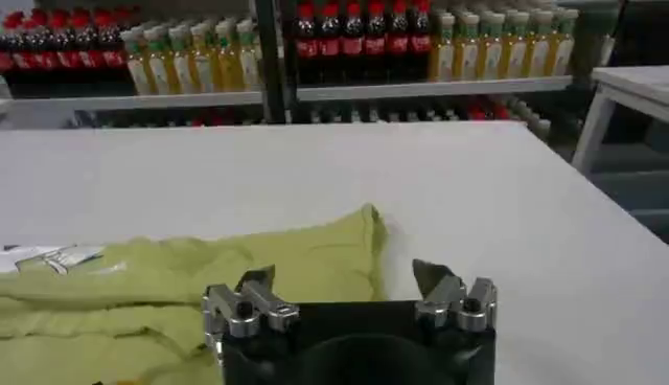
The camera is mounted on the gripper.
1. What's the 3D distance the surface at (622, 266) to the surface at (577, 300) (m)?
approx. 0.075 meters
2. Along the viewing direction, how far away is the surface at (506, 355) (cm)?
approx. 24.7 centimeters
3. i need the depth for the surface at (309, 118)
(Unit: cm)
approx. 127.9 centimeters
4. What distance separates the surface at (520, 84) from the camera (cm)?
approx. 110.3 centimeters
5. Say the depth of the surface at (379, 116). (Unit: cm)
approx. 130.5 centimeters
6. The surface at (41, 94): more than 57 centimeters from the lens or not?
yes
